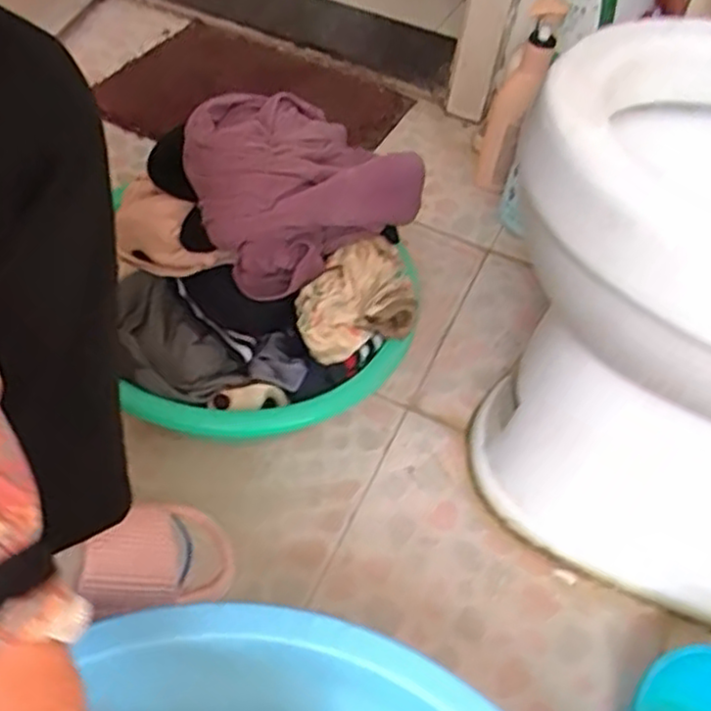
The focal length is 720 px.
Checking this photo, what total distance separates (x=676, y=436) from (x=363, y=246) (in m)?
0.312

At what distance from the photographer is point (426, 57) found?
1239mm

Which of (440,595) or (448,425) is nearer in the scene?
(440,595)

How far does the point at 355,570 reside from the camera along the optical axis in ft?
2.169

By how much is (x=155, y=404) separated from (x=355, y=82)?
2.610 feet

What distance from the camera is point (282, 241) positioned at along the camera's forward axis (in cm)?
62.1

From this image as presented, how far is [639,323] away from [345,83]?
35.61 inches

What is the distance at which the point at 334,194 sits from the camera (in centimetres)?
62.9

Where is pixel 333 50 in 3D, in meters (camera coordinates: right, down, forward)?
(-0.039, -0.536, 1.257)

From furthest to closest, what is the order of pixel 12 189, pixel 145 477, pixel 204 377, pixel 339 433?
pixel 339 433 > pixel 145 477 > pixel 204 377 > pixel 12 189

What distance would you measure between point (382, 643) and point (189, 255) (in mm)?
377

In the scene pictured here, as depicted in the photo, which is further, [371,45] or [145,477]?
[371,45]

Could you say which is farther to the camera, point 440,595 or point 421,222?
point 421,222

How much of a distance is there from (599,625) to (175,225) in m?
0.532

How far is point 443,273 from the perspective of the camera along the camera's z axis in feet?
3.077

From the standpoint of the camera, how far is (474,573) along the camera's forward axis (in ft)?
2.179

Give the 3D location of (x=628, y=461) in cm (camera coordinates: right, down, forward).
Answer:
(23.9, 9.3, 62.8)

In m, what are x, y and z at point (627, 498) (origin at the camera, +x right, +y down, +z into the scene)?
(0.245, 0.129, 0.644)

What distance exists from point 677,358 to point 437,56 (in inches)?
37.31

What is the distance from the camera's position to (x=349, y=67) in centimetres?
122.8

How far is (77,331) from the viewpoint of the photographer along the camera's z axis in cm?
45.0

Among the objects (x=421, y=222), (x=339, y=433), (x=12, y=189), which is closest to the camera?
(x=12, y=189)

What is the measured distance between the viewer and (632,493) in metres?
0.640
